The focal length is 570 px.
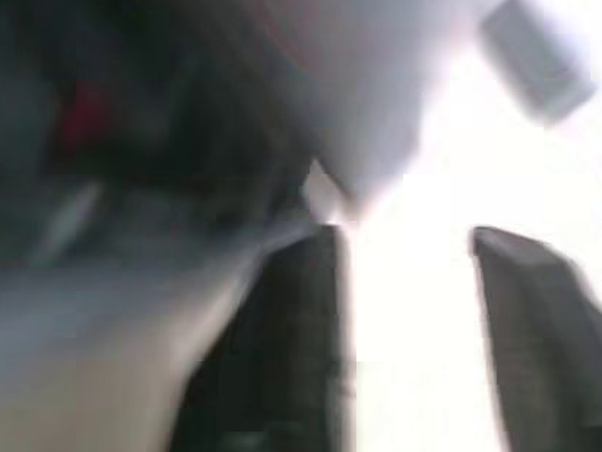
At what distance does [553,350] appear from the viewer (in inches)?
2.48

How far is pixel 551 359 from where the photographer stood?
0.207 ft

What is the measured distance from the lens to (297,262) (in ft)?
0.249

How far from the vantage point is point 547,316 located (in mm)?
66
